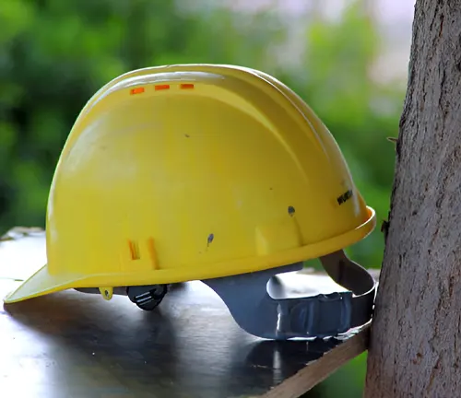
Input: How long is the hard hat brim at (242, 267) in reality?
(A) 0.036 metres
(B) 0.072 metres
(C) 0.145 metres
(D) 0.291 metres
Output: D
Input: Compared to 0.4 metres, is the yellow hard hat at (201, 192) wider?
(A) Yes
(B) No
Output: B
Input: What is the depth value of the yellow hard hat at (201, 192)?
(A) 0.823 metres
(B) 0.524 metres
(C) 0.334 metres
(D) 1.292 metres
Output: A
